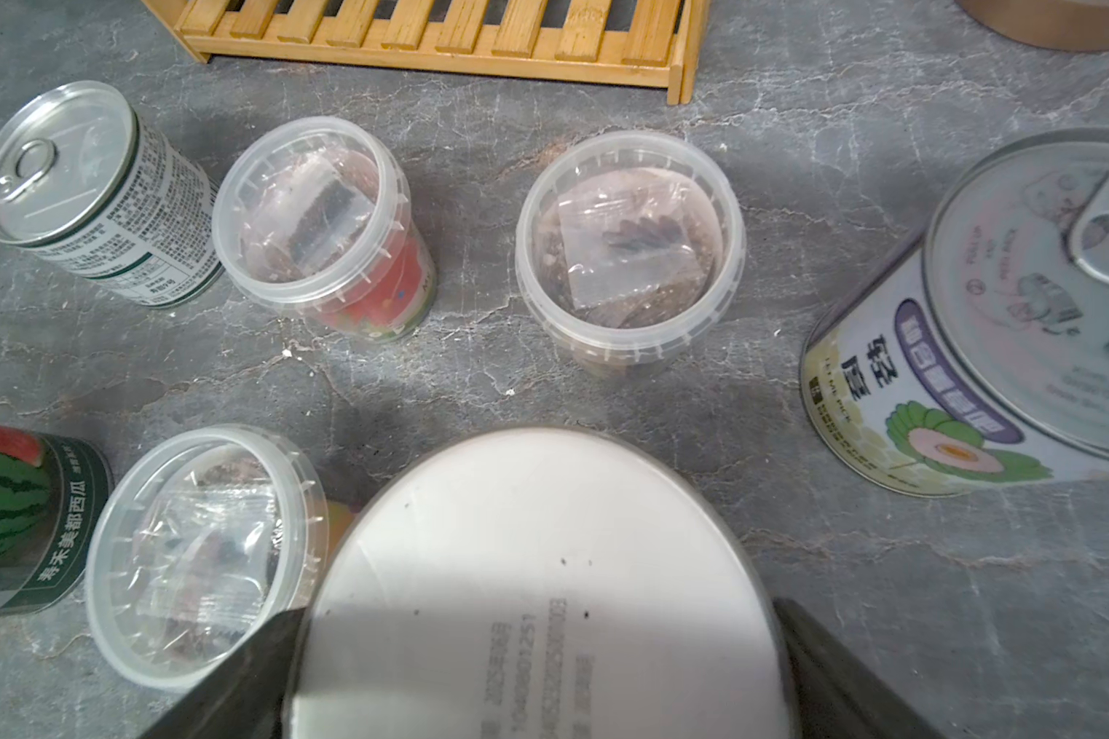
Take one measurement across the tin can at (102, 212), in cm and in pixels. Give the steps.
Actual span ≈ 6.7 cm
Edge pixels: (75, 273), (143, 121)
Apparent span = √((143 − 75)² + (273 − 121)²) = 167 px
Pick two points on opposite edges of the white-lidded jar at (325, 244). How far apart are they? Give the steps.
Actual span ≈ 6.6 cm
Edge pixels: (304, 316), (361, 128)
Apparent span = √((361 − 304)² + (316 − 128)²) = 196 px
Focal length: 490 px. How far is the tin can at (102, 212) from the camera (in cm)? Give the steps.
Distance = focal length × actual span / apparent span = 490 × 6.7 / 167 = 19.7 cm
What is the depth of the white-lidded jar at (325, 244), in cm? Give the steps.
Distance = focal length × actual span / apparent span = 490 × 6.6 / 196 = 16.5 cm
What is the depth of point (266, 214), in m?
0.178
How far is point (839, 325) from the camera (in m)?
0.160
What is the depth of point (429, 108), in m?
0.262
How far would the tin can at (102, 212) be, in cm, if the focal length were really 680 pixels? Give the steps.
Distance = focal length × actual span / apparent span = 680 × 6.7 / 167 = 27.3 cm
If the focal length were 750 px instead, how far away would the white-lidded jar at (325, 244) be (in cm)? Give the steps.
Distance = focal length × actual span / apparent span = 750 × 6.6 / 196 = 25.3 cm
